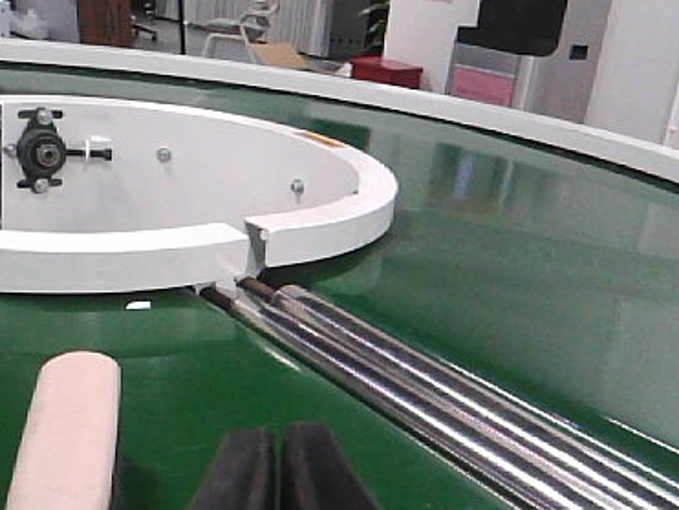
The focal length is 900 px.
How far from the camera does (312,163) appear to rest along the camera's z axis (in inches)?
41.40

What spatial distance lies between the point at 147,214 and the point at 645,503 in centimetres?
79.3

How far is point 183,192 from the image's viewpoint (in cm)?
113.8

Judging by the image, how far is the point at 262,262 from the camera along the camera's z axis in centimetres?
71.3

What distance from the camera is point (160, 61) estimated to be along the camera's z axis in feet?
5.420

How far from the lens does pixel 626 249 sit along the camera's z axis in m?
0.945

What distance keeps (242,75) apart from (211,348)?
1149 millimetres

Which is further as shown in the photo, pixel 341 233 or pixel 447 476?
pixel 341 233

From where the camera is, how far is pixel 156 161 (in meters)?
1.139

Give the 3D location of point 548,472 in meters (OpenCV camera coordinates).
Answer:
(0.113, 0.118, 0.499)

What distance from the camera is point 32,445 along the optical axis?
0.356 m

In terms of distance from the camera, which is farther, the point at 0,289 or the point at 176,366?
the point at 0,289

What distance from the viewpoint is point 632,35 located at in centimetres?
337.7

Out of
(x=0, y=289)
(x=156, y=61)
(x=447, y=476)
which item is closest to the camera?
(x=447, y=476)

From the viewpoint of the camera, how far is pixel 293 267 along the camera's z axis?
30.01 inches

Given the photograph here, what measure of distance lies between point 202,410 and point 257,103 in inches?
41.58

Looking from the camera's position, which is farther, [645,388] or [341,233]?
[341,233]

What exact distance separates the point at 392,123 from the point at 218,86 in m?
0.352

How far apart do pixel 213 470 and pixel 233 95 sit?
1495 millimetres

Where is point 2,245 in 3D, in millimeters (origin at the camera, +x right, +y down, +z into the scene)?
(-229, -6, 603)

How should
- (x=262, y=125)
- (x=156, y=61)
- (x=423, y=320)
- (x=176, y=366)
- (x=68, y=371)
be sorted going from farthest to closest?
(x=156, y=61) > (x=262, y=125) > (x=423, y=320) > (x=176, y=366) > (x=68, y=371)

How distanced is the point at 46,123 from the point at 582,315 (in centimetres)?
68.0

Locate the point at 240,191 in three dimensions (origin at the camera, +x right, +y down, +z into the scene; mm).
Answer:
(-121, -80, 1118)
